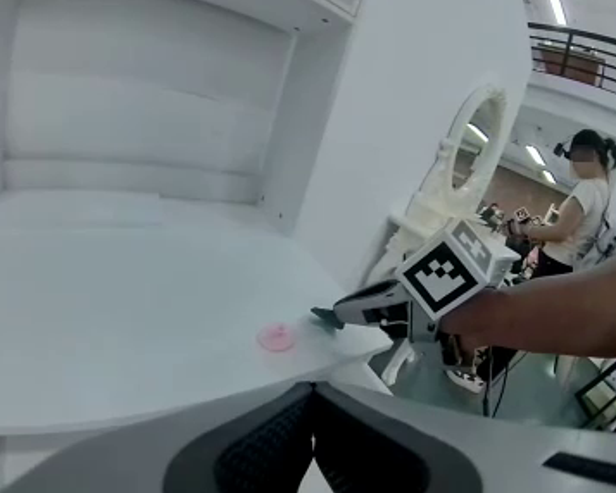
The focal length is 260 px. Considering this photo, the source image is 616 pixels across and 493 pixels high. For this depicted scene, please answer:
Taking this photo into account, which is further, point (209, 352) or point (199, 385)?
point (209, 352)

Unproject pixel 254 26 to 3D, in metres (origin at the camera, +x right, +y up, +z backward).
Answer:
(-0.137, 0.570, -0.555)

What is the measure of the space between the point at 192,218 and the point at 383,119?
78.6cm

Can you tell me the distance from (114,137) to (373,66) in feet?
2.700

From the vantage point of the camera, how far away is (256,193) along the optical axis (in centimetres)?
79.7

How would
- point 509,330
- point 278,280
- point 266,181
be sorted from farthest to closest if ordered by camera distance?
point 266,181, point 278,280, point 509,330

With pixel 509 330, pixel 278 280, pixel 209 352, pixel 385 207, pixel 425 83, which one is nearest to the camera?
pixel 509 330

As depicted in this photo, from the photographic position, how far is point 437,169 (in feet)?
4.034

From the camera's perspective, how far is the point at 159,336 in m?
0.278

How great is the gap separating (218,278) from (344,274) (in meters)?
0.930

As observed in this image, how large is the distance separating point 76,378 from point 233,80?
0.705 m

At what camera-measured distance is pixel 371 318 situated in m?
0.299

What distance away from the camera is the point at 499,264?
1.265 meters

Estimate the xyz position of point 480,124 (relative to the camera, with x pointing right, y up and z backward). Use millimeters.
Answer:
(1085, 776, -1393)

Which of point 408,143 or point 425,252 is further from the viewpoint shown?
point 408,143

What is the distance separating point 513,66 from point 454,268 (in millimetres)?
1897

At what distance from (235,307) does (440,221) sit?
119.6 centimetres

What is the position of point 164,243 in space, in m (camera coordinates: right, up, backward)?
(-0.269, 0.006, -0.456)

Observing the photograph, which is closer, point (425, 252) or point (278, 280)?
point (425, 252)

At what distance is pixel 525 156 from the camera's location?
3798mm

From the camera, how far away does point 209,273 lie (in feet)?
1.383

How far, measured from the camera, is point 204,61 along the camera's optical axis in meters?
0.549

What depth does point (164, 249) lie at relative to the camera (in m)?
0.441
